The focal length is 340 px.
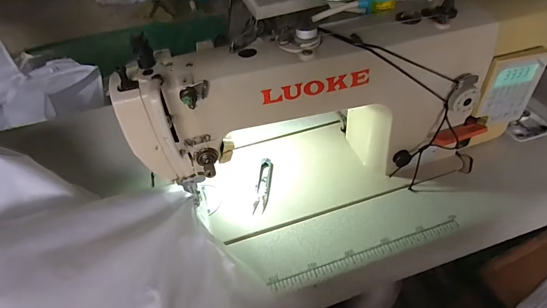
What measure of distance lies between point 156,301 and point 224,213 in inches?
5.92

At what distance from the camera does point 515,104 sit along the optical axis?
0.475 meters

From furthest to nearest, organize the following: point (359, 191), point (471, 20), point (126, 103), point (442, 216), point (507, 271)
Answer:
point (507, 271), point (359, 191), point (442, 216), point (471, 20), point (126, 103)

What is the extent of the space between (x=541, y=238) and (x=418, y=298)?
0.459 meters

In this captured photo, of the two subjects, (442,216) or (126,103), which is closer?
(126,103)

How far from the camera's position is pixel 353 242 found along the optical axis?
447 millimetres

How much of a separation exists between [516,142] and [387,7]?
319mm

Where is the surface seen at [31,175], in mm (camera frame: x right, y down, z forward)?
(-356, 32, 520)

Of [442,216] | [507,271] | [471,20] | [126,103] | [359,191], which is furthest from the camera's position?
[507,271]

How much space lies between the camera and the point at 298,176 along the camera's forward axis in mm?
540

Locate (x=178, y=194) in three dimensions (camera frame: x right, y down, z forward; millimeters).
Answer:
(-143, 61, 520)

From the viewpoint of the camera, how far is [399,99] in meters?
0.437

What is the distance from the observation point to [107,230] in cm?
42.9

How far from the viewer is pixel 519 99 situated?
0.469 m

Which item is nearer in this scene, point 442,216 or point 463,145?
point 442,216

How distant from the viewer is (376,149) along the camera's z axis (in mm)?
506

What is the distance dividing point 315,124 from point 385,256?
281 millimetres

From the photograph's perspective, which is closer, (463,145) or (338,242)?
(338,242)

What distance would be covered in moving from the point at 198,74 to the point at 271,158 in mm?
237

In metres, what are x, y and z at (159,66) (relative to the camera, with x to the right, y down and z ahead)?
(-0.123, -0.095, 0.374)

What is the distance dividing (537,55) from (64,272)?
61.7 cm

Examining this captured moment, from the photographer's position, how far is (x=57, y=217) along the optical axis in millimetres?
446

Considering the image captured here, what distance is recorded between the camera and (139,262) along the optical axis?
16.26 inches
